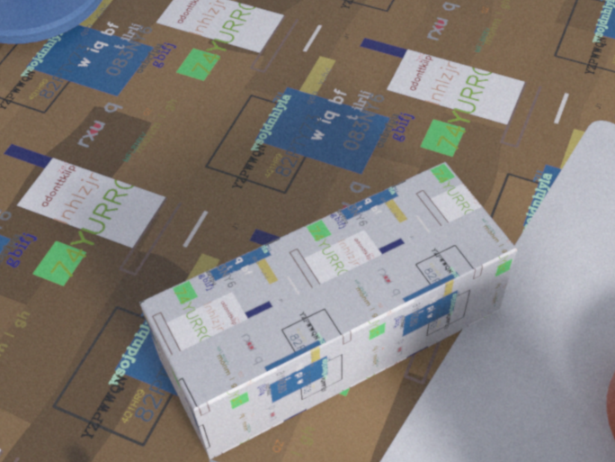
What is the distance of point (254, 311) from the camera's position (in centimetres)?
47.8

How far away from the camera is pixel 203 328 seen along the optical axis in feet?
1.55

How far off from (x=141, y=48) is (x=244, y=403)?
13.36 inches

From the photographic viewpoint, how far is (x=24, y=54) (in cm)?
69.6

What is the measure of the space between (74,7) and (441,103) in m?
0.30

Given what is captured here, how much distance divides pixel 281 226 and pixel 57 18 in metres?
0.26

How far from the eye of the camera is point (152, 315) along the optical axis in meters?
0.48

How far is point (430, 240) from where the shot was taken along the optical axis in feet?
1.64

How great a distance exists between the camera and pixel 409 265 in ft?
1.61

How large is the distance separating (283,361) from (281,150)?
21.2 centimetres

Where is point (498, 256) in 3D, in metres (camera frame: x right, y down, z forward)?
(0.106, 0.014, 0.493)

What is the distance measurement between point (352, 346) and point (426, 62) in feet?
0.92

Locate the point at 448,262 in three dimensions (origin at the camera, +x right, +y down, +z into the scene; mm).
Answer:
(78, 17, 492)

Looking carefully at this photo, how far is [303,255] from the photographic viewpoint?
0.50 meters

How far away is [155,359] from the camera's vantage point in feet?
1.77

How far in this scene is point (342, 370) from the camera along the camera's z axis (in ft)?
1.64

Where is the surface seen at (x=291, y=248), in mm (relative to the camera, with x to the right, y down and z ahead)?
(-9, 10, 500)

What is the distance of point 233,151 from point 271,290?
0.18 metres
